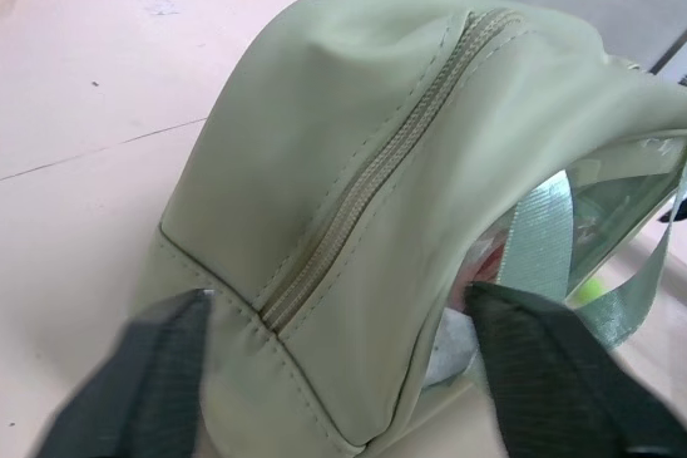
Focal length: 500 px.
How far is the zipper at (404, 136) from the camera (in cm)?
11.9
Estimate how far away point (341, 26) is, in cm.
11.4
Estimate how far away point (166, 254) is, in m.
0.14
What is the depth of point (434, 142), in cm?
10.4
